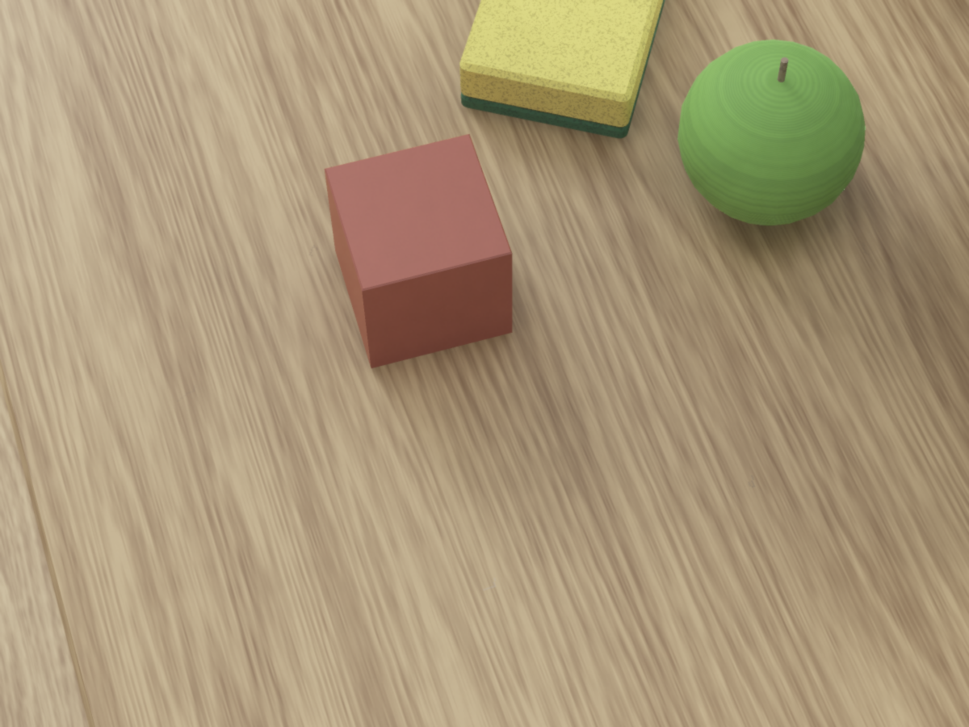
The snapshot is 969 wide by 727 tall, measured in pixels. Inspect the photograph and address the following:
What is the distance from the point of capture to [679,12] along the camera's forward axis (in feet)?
2.495

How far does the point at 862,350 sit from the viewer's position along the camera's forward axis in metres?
0.685

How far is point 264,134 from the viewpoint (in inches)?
28.88

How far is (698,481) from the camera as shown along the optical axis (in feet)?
2.166

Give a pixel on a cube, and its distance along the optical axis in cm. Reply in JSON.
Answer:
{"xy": [421, 250], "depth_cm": 64.7}

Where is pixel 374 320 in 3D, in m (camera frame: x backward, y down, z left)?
(-0.657, -0.014, 0.036)

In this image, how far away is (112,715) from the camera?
24.46 inches

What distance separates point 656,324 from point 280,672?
177 mm

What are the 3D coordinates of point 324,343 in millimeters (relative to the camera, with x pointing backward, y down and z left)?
(-688, -7, 55)

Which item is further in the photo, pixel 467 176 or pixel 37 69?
pixel 37 69

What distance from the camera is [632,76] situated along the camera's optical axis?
0.715 m

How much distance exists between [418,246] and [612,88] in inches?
4.32

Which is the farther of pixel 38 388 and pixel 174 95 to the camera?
pixel 174 95

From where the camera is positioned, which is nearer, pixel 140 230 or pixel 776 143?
pixel 776 143

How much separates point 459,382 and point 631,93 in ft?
0.404

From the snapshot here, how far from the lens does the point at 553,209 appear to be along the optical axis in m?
0.715

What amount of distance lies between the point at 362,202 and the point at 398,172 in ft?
0.054

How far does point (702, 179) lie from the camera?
68.4cm
